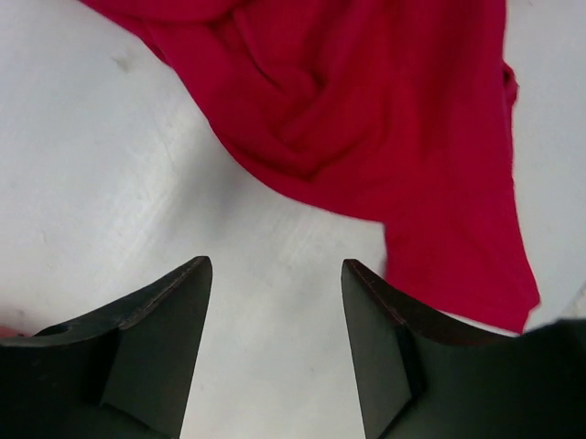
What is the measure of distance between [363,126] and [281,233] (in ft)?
0.33

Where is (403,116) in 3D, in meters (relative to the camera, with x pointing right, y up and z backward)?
(0.085, 0.081, -0.266)

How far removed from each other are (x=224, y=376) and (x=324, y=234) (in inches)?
5.63

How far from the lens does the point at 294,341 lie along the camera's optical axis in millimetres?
299

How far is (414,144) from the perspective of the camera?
0.903ft

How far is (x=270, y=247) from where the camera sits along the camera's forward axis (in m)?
0.28

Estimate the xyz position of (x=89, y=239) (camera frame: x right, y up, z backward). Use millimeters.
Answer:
(-142, -10, -252)

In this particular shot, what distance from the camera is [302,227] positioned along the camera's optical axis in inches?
11.02

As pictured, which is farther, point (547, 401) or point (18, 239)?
point (18, 239)

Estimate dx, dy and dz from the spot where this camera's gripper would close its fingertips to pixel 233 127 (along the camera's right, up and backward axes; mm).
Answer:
(-33, 84, -96)

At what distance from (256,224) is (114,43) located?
154 mm

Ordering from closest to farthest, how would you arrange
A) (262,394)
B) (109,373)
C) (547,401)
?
(547,401), (109,373), (262,394)

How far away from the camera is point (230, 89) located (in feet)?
0.78

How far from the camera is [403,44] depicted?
25.3 cm

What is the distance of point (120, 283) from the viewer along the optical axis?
0.26m

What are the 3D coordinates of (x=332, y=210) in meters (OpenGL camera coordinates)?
(0.034, 0.011, -0.279)

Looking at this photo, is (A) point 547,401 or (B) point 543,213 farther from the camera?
(B) point 543,213

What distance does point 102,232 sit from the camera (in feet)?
0.83

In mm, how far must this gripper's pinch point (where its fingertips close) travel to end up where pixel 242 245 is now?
128

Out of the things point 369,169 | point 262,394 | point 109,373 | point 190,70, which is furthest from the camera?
point 262,394

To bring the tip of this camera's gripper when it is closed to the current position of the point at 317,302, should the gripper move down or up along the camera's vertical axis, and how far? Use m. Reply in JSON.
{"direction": "down", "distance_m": 0.047}

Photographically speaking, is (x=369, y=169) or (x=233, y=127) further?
(x=369, y=169)

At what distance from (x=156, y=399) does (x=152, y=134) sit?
198 millimetres

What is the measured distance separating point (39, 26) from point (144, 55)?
62 millimetres

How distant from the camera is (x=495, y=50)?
25.0 cm

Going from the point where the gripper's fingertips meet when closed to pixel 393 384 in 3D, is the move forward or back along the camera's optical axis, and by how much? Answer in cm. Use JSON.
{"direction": "back", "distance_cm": 6.7}

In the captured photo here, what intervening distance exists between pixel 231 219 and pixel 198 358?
117 mm
